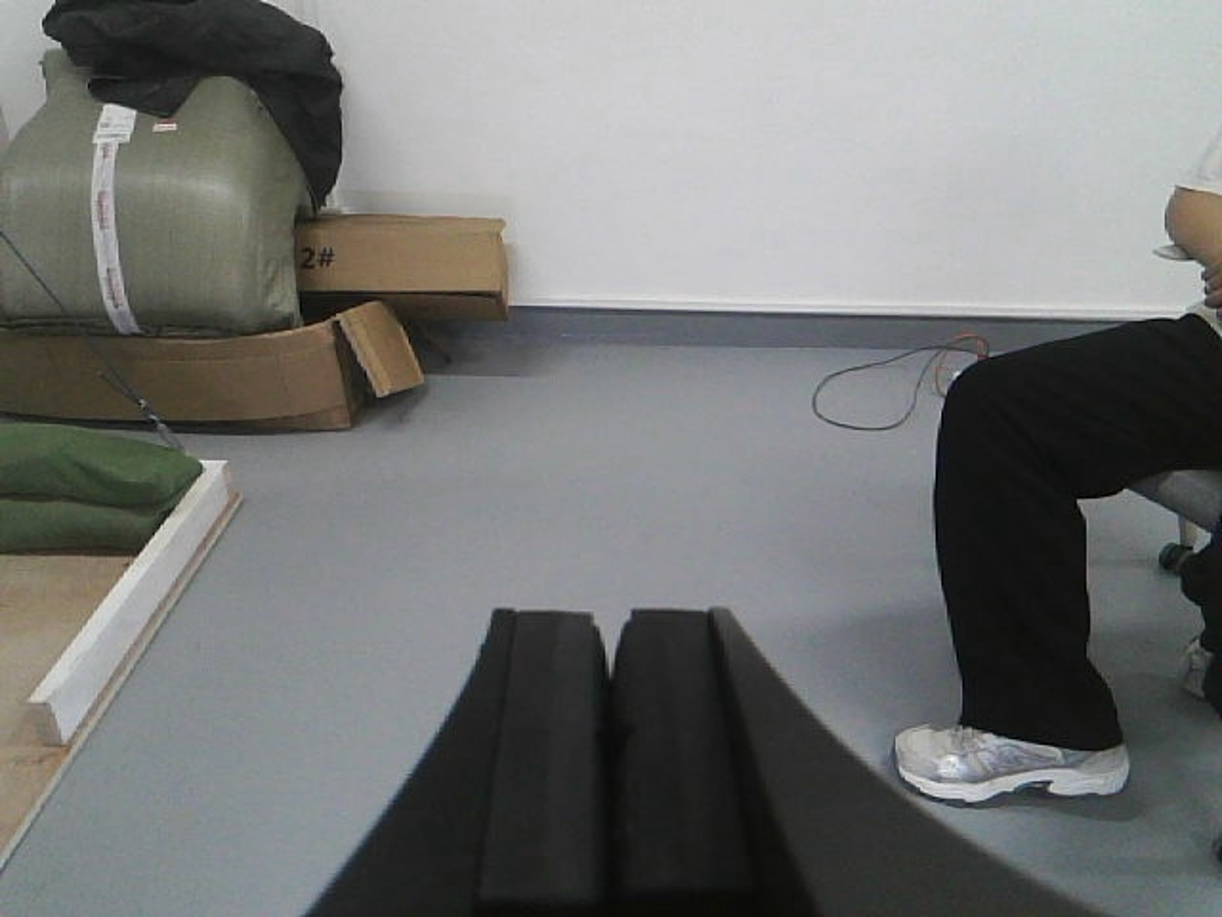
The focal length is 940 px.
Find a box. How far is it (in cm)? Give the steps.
Position in the image: (430, 266)
Edges: (401, 216), (401, 316)
Size in the image = 316 − 216 = 100 px
Actual size ≈ 25.1 cm
Distance = focal length × actual size / size in the image = 940 × 25.1 / 100 = 235.9 cm
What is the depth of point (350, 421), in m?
2.137
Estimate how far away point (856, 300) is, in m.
2.541
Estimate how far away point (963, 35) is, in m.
2.207
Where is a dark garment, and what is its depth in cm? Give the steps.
Position in the image: (1054, 425)
Edges: (1077, 339), (1077, 747)
Size in the image = 747 − 339 = 408 px
Actual size ≈ 51.2 cm
Distance = focal length × actual size / size in the image = 940 × 51.2 / 408 = 118.0 cm
